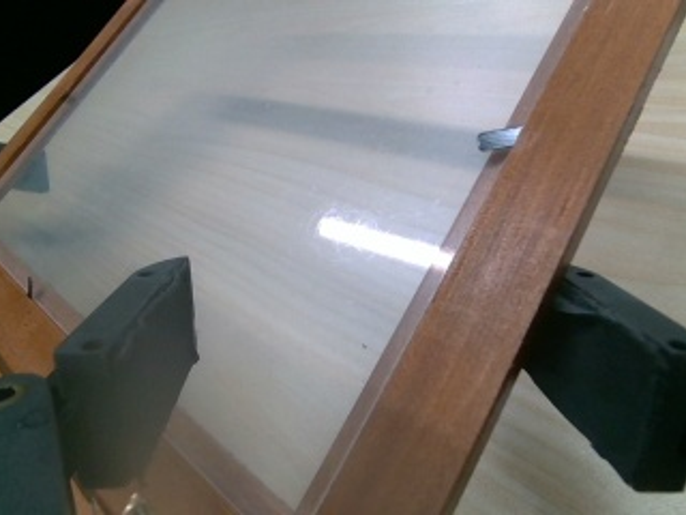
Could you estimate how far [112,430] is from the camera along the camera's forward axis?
66mm

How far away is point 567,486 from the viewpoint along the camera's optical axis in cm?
11.7

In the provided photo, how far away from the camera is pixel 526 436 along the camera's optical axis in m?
0.127

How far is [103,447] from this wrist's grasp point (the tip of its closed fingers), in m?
0.063

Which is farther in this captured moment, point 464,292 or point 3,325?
point 3,325

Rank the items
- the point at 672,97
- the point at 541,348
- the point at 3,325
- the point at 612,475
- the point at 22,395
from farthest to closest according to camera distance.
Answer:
1. the point at 672,97
2. the point at 3,325
3. the point at 612,475
4. the point at 541,348
5. the point at 22,395

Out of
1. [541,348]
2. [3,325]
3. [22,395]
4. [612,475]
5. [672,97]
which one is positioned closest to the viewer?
[22,395]

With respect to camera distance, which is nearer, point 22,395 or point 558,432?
point 22,395

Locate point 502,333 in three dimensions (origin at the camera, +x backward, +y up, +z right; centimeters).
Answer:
(-7.1, -1.1, 2.4)

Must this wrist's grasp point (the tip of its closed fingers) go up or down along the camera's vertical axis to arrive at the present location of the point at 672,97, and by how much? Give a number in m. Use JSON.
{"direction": "up", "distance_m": 0.067}

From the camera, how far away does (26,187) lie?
0.748 feet

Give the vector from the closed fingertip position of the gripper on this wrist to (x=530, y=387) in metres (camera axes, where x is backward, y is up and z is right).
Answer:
(-0.021, -0.030, 0.050)

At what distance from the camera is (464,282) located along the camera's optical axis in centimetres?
7.7

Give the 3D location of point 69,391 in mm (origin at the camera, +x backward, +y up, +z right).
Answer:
(-64, -19, -39)

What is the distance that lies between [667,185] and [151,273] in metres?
0.164

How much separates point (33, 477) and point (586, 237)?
16.1 centimetres

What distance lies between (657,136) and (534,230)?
0.439 ft

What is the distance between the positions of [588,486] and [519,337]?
7.1 centimetres

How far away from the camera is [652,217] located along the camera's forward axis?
0.154m

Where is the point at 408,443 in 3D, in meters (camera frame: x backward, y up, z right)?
(-0.069, -0.027, 0.010)

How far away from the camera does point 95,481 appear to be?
0.223 ft

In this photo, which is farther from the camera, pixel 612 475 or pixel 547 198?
pixel 612 475

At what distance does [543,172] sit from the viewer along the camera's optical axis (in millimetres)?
80

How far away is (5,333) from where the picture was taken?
5.54 inches

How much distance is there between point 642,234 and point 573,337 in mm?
96

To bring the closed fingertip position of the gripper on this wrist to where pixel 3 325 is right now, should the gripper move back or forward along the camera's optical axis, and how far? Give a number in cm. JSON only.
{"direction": "forward", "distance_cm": 3.3}
